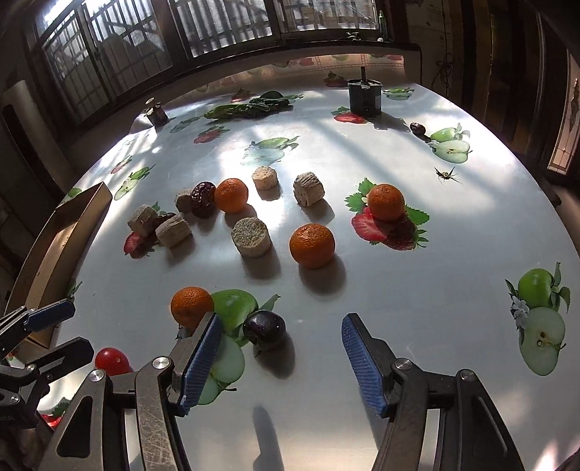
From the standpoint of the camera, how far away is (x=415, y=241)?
0.177 meters

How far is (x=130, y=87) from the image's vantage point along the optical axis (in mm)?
1235

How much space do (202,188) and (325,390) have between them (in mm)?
222

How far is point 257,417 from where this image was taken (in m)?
0.111

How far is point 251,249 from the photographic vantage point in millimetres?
181

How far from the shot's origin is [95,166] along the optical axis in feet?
1.593

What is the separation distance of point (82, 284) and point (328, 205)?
1.043 ft

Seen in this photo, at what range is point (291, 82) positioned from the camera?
56.6cm

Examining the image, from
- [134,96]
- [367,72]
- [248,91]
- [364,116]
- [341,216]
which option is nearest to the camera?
[341,216]

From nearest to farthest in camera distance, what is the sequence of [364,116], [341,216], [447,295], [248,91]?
[447,295] < [341,216] < [364,116] < [248,91]

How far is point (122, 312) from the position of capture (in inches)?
6.96

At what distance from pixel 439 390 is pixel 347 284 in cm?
10.8

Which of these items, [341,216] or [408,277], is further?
[341,216]

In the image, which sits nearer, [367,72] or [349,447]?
[349,447]

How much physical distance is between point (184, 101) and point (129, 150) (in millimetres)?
255

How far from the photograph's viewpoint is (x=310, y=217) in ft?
0.704

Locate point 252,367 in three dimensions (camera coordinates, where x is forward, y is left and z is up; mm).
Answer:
(135, 24, -85)

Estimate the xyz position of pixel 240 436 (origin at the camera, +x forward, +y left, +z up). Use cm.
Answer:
(10.3, 2.9, -12.2)

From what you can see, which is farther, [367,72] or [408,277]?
[367,72]

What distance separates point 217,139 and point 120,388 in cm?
40.8

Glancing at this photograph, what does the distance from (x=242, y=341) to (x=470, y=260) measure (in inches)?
7.52

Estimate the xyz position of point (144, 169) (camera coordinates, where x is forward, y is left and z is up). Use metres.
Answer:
(0.383, 0.280, 0.133)

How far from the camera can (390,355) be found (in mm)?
78
